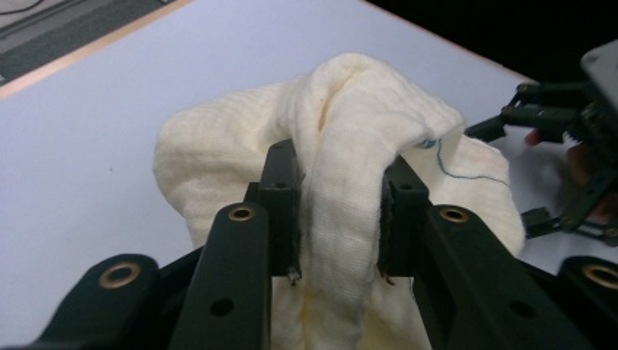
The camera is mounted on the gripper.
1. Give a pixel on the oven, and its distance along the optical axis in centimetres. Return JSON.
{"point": null, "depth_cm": null}
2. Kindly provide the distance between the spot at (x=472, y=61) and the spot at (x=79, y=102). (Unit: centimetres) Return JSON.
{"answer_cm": 41.1}
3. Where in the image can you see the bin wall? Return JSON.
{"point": null}
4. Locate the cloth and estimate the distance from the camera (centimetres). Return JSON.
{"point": [343, 146], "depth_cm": 9.3}
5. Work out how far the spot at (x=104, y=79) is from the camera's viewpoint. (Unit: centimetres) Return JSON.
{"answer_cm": 30.0}
